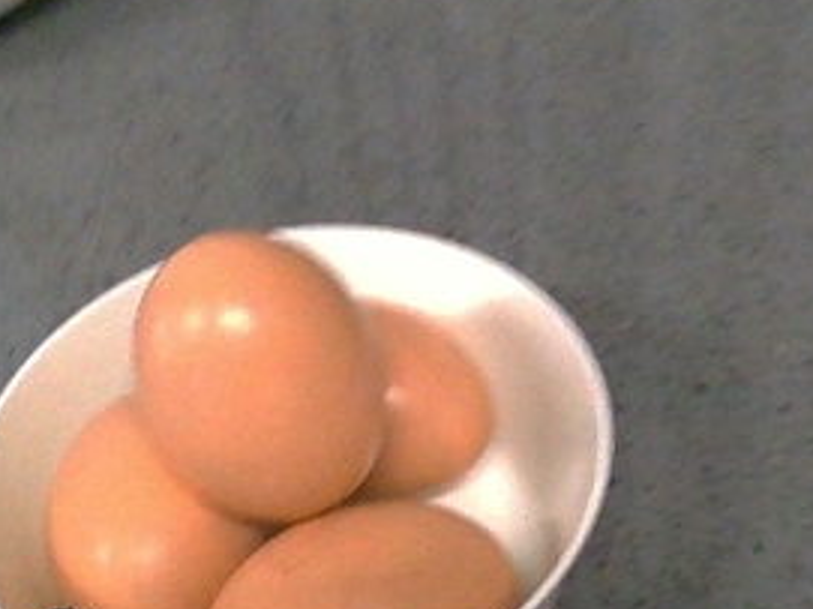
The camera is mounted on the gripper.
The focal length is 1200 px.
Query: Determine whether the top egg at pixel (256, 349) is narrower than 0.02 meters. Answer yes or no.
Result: no
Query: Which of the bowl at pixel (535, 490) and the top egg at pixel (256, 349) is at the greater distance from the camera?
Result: bowl
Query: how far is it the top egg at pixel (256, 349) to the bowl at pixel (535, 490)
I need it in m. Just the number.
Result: 0.075
